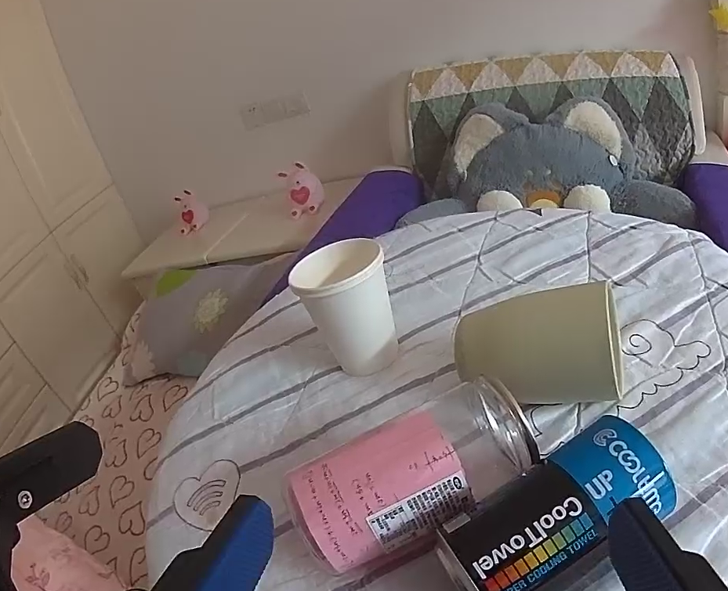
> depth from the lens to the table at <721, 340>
29.1 cm
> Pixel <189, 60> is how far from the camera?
149.2 cm
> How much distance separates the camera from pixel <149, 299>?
142.7 cm
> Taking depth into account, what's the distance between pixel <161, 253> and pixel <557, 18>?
145.4 cm
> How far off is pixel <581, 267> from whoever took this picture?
42.0 cm
